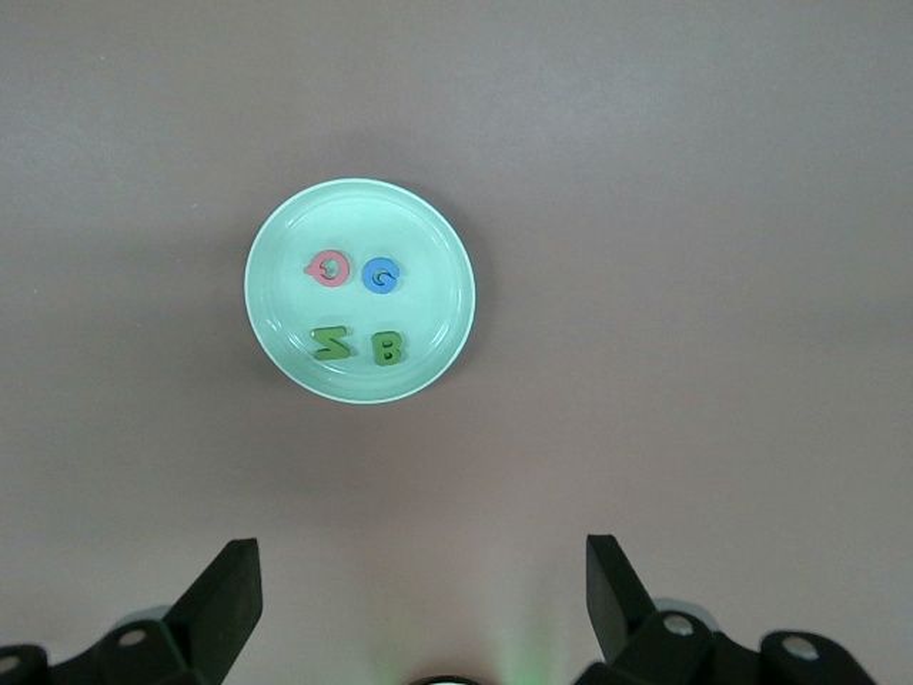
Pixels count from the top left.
I need to line up with the green plate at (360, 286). How far sideways? -> left by 75 mm
How far ahead of your fingertips is the green plate, counting only the way the gripper faces? -> 343 mm
In the wrist cam, what up/down offset separates the end effector's pointing axis from the green plate? -> up by 73 mm
